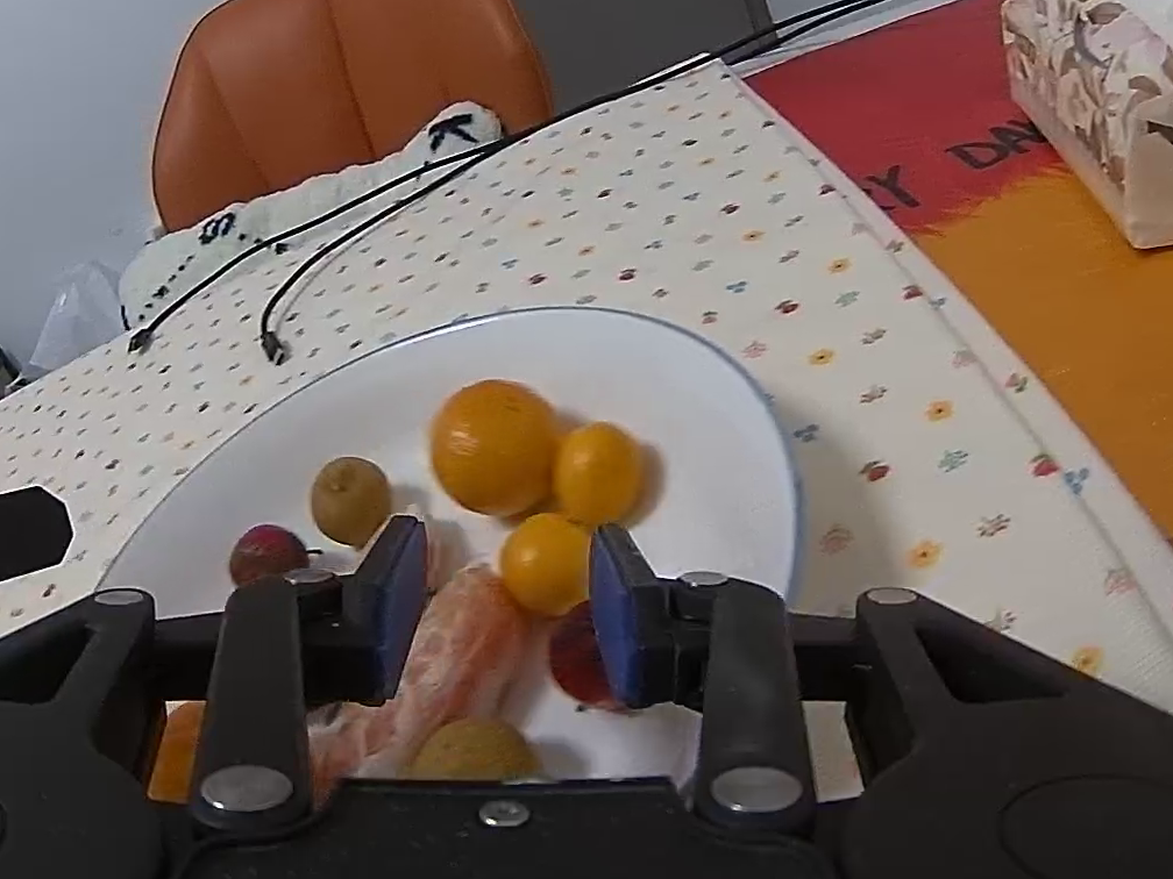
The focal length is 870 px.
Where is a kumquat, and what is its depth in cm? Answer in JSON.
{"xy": [544, 563], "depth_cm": 19.9}
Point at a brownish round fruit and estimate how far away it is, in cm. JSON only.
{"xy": [350, 499], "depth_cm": 25.5}
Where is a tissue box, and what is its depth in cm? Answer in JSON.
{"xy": [1154, 122], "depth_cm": 20.3}
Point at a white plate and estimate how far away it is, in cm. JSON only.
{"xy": [701, 366], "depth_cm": 21.7}
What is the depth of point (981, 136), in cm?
32.7
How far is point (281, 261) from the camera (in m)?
0.541
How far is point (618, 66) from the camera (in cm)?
170.6
